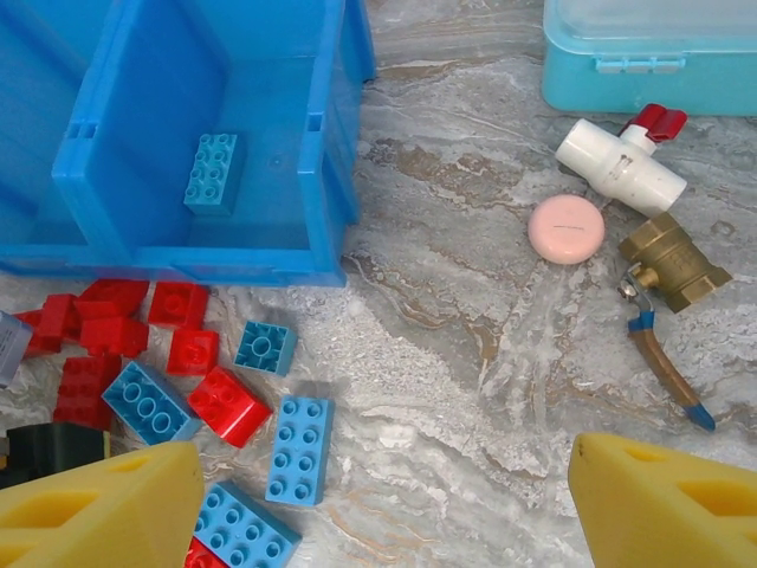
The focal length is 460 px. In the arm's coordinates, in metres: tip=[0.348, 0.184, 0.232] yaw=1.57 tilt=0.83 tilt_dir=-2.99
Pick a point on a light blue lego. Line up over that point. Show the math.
Light blue lego: at (211, 192)
Where the gripper would land: (443, 463)
Gap right in the image ≈ -0.163 m
Gap up in the image ≈ 0.198 m
Image right, in the arm's axes = (cos(yaw), sin(yaw)) = (cos(1.57), sin(1.57)) = (0.001, 1.000)
Image up, in the arm's axes = (-sin(yaw), cos(yaw)) = (-1.000, 0.001)
Move = gap right · image right + gap up · image up = -0.163 · (0.001, 1.000) + 0.198 · (-1.000, 0.001) = (-0.198, -0.163) m
New position = tip + move = (0.348, 0.184) + (-0.198, -0.163) = (0.150, 0.021) m
Length of the move = √((-0.198)² + (-0.163)²) = 0.256 m
Lined up to begin with (within 0.02 m)? 0.256 ≥ 0.02, so no
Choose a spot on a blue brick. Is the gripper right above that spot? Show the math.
Blue brick: at (143, 399)
Where the gripper would land: (443, 463)
Gap right in the image ≈ -0.194 m
Gap up in the image ≈ 0.043 m
Image right, in the arm's axes = (cos(yaw), sin(yaw)) = (cos(1.57), sin(1.57)) = (0.001, 1.000)
Image up, in the arm's axes = (-sin(yaw), cos(yaw)) = (-1.000, 0.001)
Move = gap right · image right + gap up · image up = -0.194 · (0.001, 1.000) + 0.043 · (-1.000, 0.001) = (-0.043, -0.194) m
New position = tip + move = (0.348, 0.184) + (-0.043, -0.194) = (0.305, -0.010) m
Length of the move = √((-0.043)² + (-0.194)²) = 0.199 m
Lined up (within 0.02 m)? 0.199 ≥ 0.02, so no
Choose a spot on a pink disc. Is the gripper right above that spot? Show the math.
Pink disc: at (565, 225)
Where the gripper would land: (443, 463)
Gap right in the image ≈ 0.093 m
Gap up in the image ≈ 0.146 m
Image right, in the arm's axes = (cos(yaw), sin(yaw)) = (cos(1.57), sin(1.57)) = (0.001, 1.000)
Image up, in the arm's axes = (-sin(yaw), cos(yaw)) = (-1.000, 0.001)
Move = gap right · image right + gap up · image up = 0.093 · (0.001, 1.000) + 0.146 · (-1.000, 0.001) = (-0.146, 0.093) m
New position = tip + move = (0.348, 0.184) + (-0.146, 0.093) = (0.202, 0.277) m
Length of the move = √((-0.146)² + 0.093²) = 0.173 m
Lined up (within 0.02 m)? 0.173 ≥ 0.02, so no
